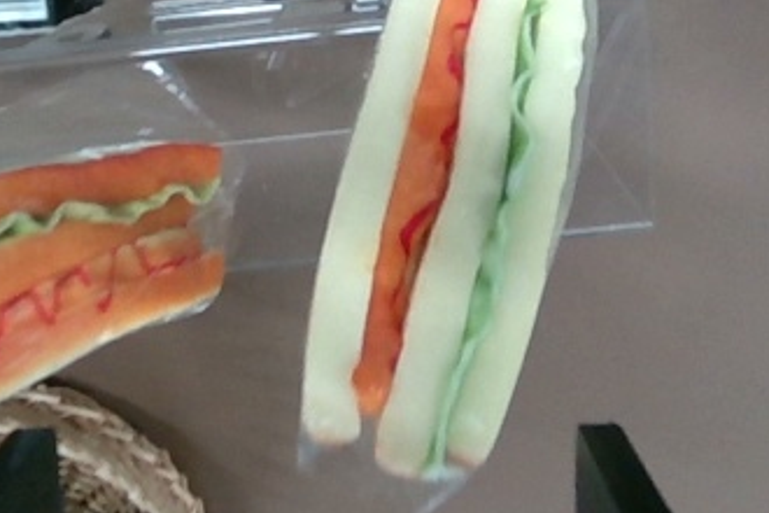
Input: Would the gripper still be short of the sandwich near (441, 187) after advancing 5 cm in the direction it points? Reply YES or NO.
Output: YES.
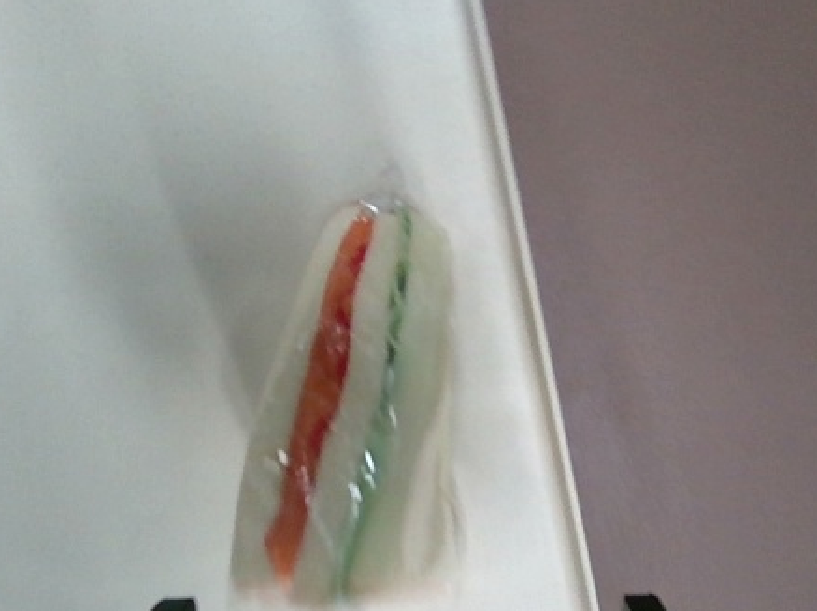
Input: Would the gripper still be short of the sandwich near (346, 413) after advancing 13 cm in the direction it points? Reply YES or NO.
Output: NO.
